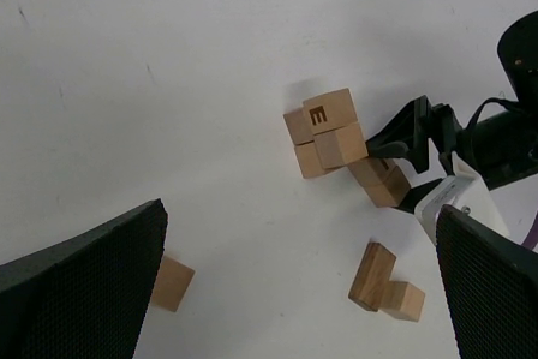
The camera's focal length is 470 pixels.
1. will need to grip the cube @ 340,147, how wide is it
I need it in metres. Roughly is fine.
0.04 metres.
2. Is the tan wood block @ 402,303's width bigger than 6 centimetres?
No.
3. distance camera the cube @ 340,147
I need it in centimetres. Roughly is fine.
38 centimetres.
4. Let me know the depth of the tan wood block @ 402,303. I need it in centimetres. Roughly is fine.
45 centimetres.
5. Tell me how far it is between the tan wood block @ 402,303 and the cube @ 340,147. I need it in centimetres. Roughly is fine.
17 centimetres.
